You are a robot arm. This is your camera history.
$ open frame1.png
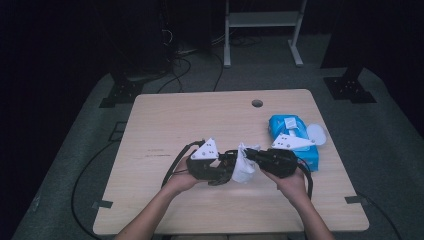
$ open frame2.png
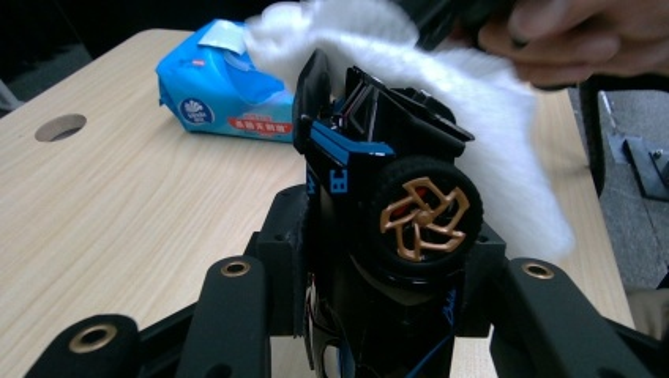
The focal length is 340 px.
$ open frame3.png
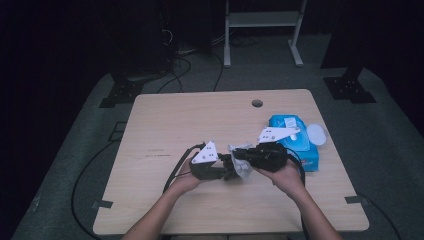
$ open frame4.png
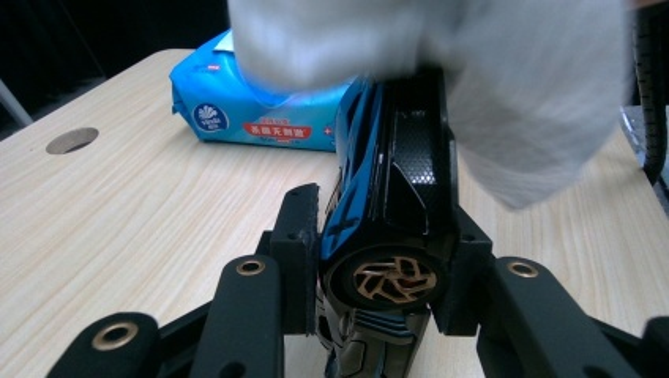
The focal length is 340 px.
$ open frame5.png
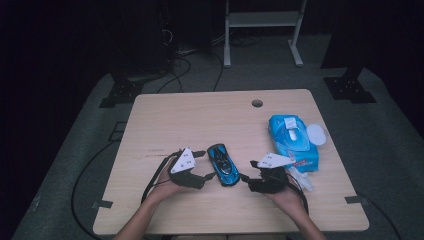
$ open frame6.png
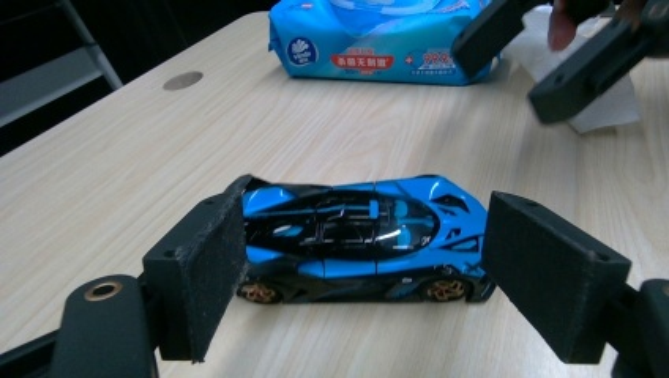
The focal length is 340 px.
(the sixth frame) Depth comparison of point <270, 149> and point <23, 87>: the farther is point <23, 87>.
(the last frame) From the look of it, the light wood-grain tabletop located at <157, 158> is 11.8 in from the camera.
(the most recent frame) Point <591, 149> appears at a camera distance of 8.8 in.
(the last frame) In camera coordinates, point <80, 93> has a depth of 68.8 in.
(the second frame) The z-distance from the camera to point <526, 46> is 6.2 in.
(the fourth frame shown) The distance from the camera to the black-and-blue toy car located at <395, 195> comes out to 3.0 in.
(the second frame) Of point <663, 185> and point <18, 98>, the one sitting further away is point <18, 98>.
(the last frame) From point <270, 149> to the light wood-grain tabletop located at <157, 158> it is 4.1 in.
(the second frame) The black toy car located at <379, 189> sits 2.6 in from the camera.
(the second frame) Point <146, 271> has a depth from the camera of 9.4 in.
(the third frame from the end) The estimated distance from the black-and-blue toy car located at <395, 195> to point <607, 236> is 8.4 in.
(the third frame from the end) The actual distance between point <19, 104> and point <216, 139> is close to 75.5 in.
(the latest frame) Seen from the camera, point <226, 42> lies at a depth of 19.6 in.
